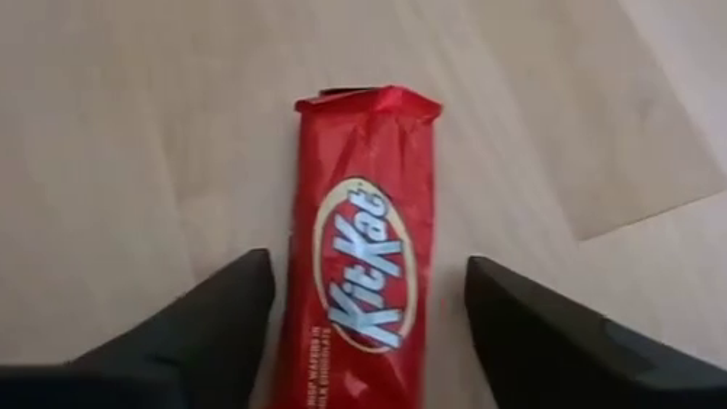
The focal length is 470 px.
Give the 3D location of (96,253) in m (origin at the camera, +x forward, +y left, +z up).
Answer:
(0.101, 0.060, -0.011)

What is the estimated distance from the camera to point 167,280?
0.102 metres

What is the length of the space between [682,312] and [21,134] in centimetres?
16.4

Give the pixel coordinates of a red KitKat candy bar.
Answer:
[364, 261]

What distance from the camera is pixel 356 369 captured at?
0.093m

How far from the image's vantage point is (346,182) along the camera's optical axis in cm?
10.0

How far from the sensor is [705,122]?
13.4 centimetres

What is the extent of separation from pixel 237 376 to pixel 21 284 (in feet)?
0.188

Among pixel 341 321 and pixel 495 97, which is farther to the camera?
pixel 495 97

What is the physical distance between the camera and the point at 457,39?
130 millimetres

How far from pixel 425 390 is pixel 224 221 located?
0.059 m

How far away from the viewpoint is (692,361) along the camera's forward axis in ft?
0.218

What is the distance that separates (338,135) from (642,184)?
81 millimetres

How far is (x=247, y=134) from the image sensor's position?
0.375ft

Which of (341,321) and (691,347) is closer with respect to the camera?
(341,321)

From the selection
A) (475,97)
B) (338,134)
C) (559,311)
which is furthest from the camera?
(475,97)

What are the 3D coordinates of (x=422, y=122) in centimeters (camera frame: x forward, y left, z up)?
(10.9, -1.3, 1.9)

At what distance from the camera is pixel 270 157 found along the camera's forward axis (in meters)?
0.114
